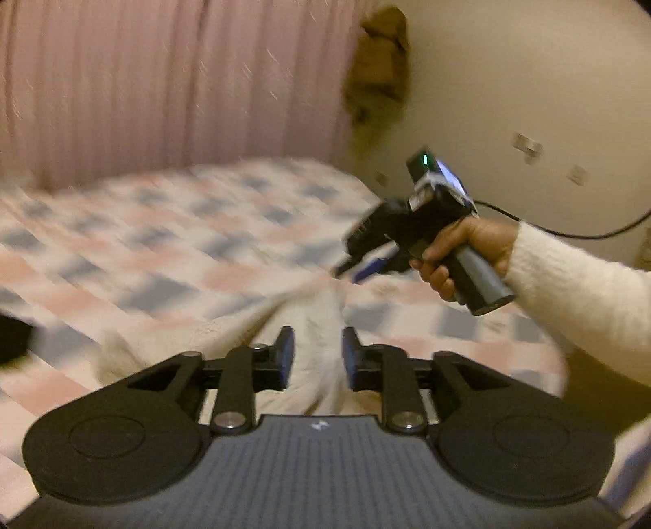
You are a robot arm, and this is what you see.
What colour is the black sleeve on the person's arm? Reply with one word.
White

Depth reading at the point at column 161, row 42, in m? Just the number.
1.19

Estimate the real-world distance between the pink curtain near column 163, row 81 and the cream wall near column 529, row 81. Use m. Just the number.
2.08

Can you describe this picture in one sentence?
A black gripper is in front of a bed with a checked cover, while a person's hand holds a dark handheld device on the right, with a pink curtain and a pale wall behind.

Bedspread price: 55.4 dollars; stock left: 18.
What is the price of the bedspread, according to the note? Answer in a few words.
55.4 dollars

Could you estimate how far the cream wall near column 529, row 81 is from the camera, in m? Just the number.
1.18

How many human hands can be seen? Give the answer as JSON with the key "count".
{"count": 1}

